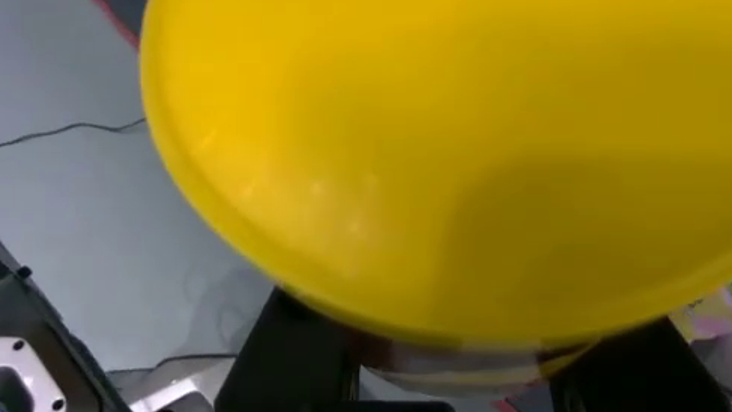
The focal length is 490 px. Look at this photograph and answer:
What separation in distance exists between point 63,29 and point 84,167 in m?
0.50

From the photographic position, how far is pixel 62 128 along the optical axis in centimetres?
144.2

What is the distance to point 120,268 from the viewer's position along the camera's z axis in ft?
4.22

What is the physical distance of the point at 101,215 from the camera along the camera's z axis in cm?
134.6

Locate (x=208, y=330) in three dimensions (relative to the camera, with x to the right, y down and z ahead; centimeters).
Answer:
(-37.1, 29.3, 120.7)

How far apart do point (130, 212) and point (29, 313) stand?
100.1 cm

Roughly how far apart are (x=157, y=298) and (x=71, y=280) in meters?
0.23

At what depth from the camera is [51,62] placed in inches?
60.01

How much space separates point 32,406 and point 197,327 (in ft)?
2.84

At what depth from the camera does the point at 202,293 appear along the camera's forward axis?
1.24 metres

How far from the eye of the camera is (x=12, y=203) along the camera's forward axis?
136.6 cm

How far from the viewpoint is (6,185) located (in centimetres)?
138.8

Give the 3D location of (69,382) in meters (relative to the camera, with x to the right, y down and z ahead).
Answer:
(-0.216, 0.129, 0.382)

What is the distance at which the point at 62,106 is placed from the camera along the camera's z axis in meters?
1.47

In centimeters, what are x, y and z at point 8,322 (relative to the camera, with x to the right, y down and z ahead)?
(-27.5, 8.9, 40.4)

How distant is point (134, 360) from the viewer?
3.919ft

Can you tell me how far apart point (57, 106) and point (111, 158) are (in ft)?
0.82

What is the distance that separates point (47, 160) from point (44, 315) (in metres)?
1.20
